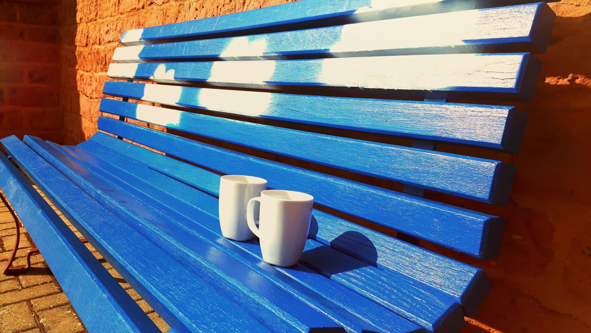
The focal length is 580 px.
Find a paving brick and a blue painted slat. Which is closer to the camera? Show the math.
Paving brick: pixel (49, 301), depth ≈ 208.9 cm
Blue painted slat: pixel (361, 74), depth ≈ 154.6 cm
Depths: 154.6 < 208.9
Closer: blue painted slat
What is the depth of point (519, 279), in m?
1.524
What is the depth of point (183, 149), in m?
2.156
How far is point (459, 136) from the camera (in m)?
1.302
